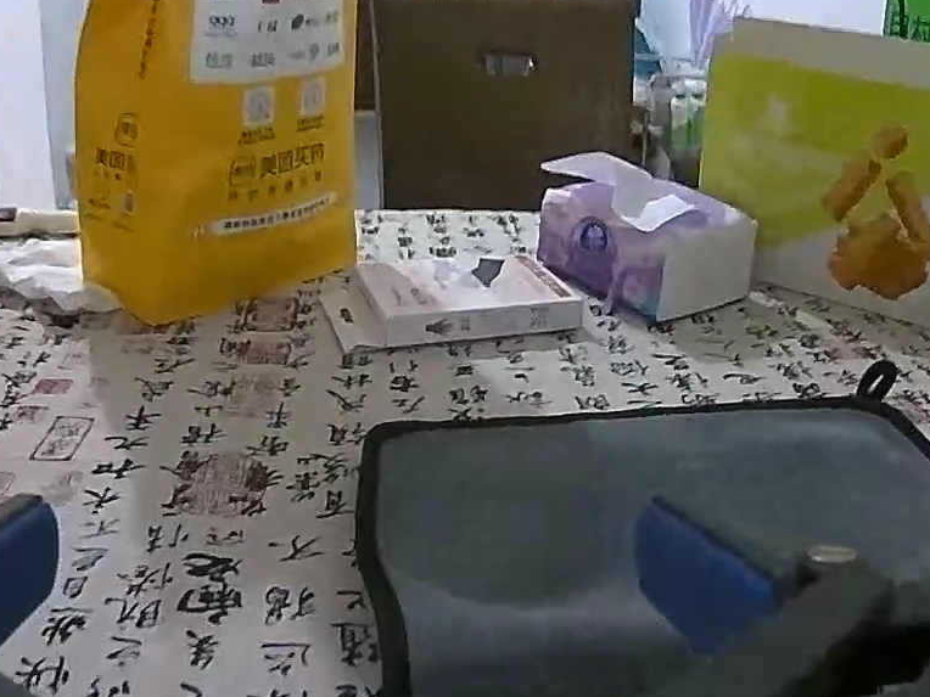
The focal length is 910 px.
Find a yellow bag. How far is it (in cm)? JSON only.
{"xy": [216, 52], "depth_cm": 53.8}
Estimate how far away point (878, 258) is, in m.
0.584
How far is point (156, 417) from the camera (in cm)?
48.7
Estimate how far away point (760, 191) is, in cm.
63.8
